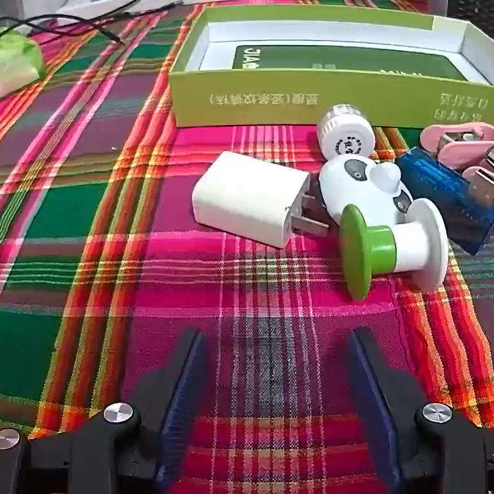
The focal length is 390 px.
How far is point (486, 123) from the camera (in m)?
0.211
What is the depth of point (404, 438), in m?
0.070
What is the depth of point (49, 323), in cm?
13.0
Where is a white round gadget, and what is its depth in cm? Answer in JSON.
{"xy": [345, 131], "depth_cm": 17.5}
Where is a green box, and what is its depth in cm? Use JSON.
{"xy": [383, 54], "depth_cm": 29.4}
